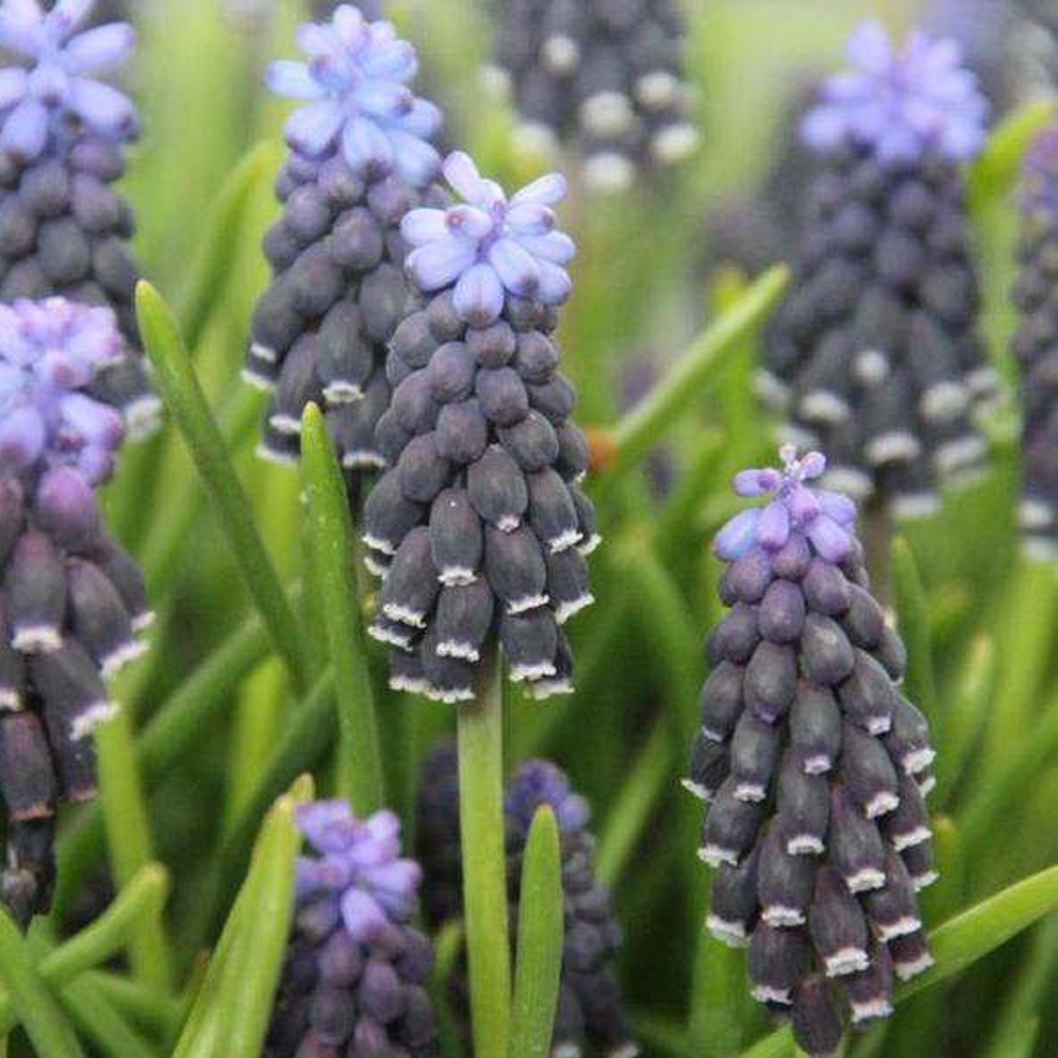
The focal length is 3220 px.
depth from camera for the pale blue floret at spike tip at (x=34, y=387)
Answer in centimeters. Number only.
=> 18.8
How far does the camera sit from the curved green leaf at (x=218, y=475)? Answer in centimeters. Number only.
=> 21.8
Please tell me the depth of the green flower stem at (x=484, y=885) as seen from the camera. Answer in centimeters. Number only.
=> 20.9
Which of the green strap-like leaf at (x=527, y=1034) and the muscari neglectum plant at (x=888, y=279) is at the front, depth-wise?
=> green strap-like leaf
